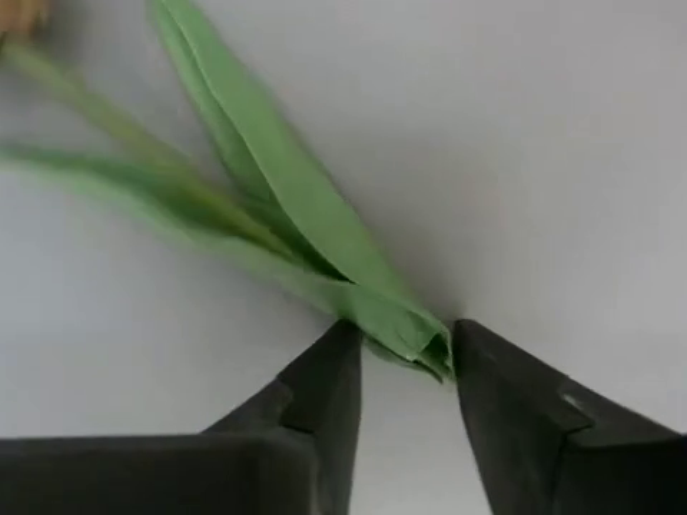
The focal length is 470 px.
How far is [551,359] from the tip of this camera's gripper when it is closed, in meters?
0.039

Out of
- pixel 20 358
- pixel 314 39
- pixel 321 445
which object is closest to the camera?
pixel 321 445

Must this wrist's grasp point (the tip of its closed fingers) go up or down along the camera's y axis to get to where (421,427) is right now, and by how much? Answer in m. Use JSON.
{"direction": "down", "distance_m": 0.025}

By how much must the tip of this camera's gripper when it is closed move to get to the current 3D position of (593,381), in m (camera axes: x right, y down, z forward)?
(0.050, 0.012, 0.009)

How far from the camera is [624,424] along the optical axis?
0.058 m

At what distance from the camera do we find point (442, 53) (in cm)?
9.0

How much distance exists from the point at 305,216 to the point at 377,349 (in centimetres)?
3.6

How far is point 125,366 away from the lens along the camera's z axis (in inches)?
4.40

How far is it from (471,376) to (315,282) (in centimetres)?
3.7

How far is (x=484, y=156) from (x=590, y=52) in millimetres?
28

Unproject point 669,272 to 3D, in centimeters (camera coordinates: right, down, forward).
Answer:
(7.8, 0.4, 10.7)

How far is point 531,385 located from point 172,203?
0.075 m

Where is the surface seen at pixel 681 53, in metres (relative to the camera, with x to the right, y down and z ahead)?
(0.068, -0.041, 0.090)

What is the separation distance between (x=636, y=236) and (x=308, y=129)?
78 mm

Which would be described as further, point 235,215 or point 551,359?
point 551,359

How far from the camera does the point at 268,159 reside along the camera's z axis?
9.1cm

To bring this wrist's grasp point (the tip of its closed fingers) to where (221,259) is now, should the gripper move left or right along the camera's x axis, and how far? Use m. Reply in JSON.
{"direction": "left", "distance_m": 0.041}

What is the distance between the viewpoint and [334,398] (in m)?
0.069

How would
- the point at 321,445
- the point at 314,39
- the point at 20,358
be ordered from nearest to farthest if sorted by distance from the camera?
the point at 321,445
the point at 314,39
the point at 20,358

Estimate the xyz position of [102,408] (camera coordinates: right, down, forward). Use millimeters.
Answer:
(-59, 37, 116)

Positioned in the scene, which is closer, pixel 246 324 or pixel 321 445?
pixel 321 445

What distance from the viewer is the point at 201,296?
104mm

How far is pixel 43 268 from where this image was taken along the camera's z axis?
0.103 meters

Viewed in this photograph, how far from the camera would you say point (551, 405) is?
0.064m

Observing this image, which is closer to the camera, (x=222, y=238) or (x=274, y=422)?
(x=274, y=422)

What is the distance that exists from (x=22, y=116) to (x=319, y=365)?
0.073 m

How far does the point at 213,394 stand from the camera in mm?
115
